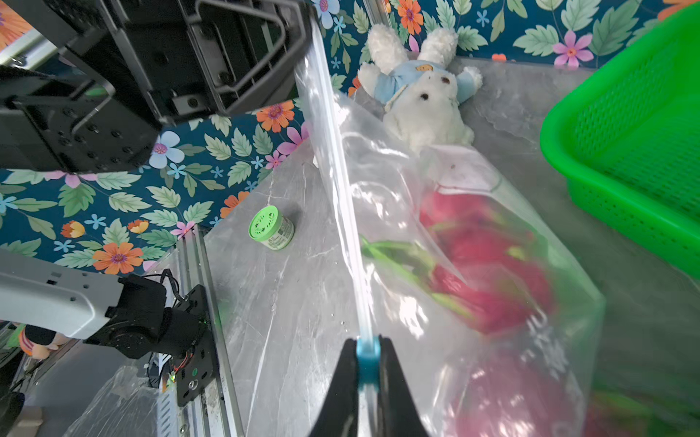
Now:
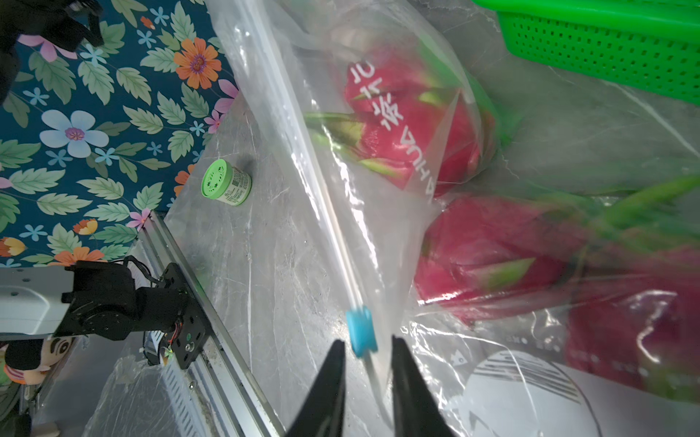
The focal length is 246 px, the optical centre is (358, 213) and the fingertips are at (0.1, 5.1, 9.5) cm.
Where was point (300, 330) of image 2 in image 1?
[307, 412]
